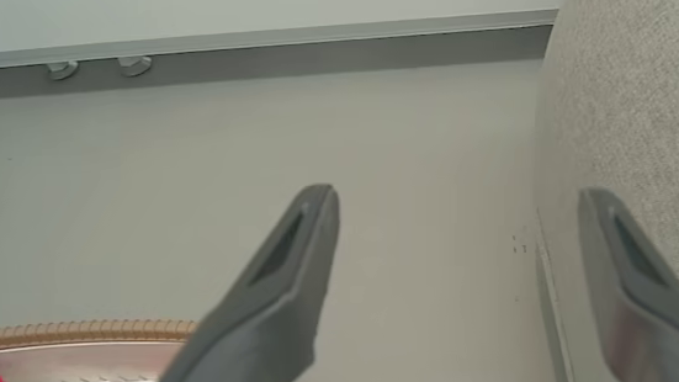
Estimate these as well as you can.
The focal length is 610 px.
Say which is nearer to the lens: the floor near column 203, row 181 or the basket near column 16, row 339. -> In this photo, of the floor near column 203, row 181 and the basket near column 16, row 339, the one closer to the camera is the basket.
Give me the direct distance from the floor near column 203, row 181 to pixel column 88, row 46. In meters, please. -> In the real scene, the floor near column 203, row 181 and pixel column 88, row 46 are separated by 0.210 meters, point to point.
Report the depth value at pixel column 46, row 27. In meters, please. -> Pixel column 46, row 27 has a depth from the camera of 0.681 meters.
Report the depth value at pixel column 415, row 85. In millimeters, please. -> From the lens, pixel column 415, row 85 is about 676 millimeters away.
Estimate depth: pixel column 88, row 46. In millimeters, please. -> Pixel column 88, row 46 sits 698 millimeters from the camera.
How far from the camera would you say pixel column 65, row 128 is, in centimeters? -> Pixel column 65, row 128 lies at roughly 73.6 centimeters from the camera.
